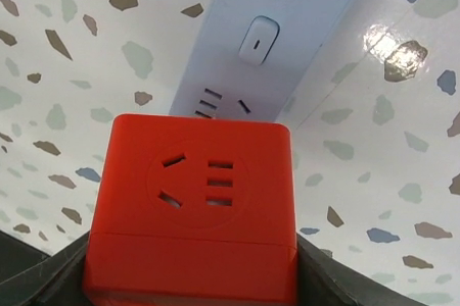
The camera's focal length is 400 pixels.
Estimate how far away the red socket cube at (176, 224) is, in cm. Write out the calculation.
Actual size ≈ 5.8 cm
Edge pixels: (94, 219), (295, 232)
Size in the image = √((295 - 94)² + (232 - 219)²) = 201 px
Depth = focal length · actual size / size in the image = 400 · 5.8 / 201 = 11.5 cm
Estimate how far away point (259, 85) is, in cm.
16.1
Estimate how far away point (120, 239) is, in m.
0.112
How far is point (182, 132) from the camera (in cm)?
12.9
